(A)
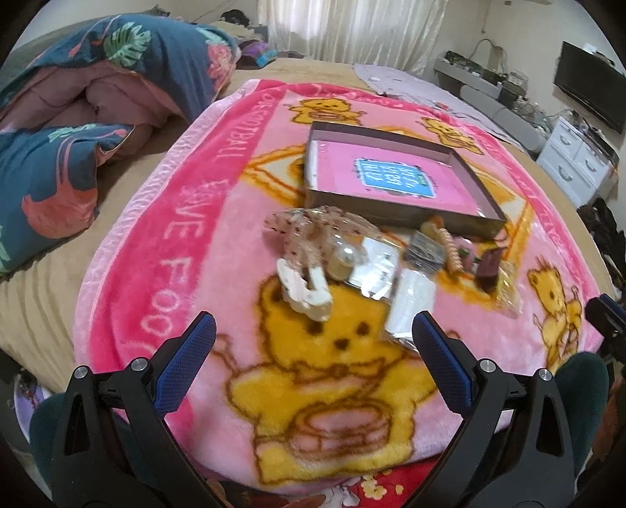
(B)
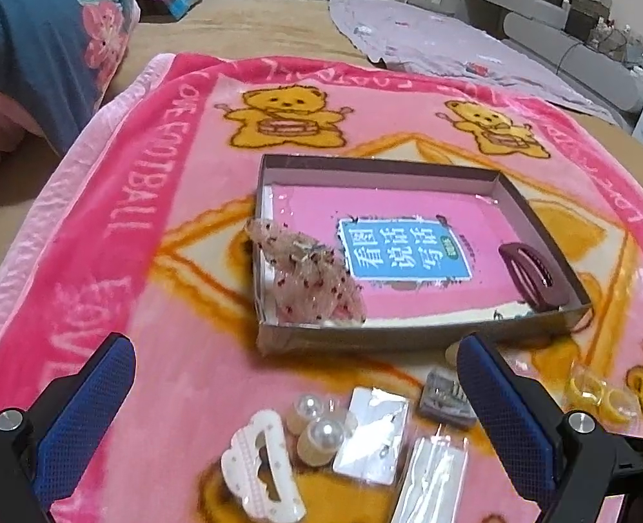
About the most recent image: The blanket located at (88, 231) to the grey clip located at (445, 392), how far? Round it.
approximately 14 inches
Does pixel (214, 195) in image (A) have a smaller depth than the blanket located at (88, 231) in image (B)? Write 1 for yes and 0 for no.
1
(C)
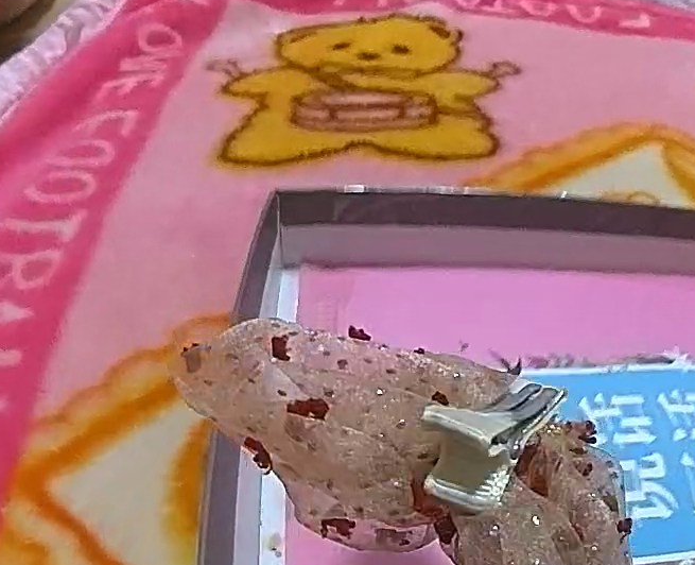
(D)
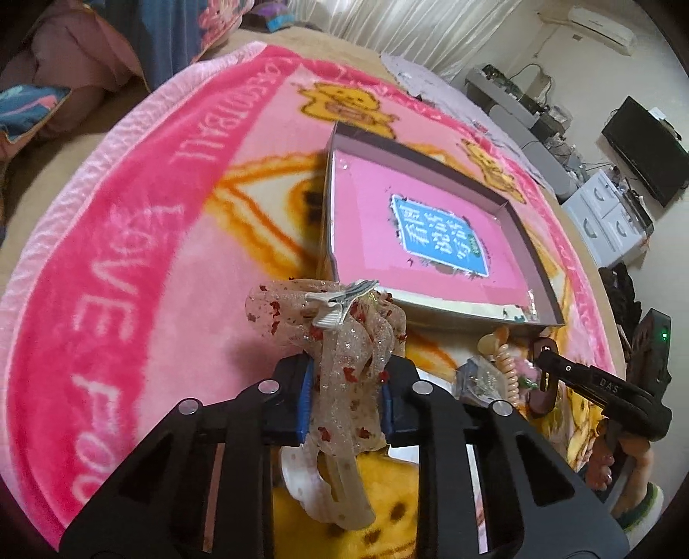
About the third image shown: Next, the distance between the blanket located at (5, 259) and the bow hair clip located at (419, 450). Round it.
approximately 11 inches
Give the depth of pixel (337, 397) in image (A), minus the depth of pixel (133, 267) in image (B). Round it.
-7 inches
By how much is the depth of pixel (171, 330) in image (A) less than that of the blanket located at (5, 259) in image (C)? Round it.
5 inches
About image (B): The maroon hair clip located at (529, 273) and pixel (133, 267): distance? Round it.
approximately 15 inches
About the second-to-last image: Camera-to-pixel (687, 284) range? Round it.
approximately 11 inches
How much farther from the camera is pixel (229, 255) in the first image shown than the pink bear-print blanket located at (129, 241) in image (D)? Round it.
3 inches
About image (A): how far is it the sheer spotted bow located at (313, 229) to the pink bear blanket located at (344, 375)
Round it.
approximately 5 inches
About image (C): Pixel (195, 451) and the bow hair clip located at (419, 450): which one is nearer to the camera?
the bow hair clip located at (419, 450)
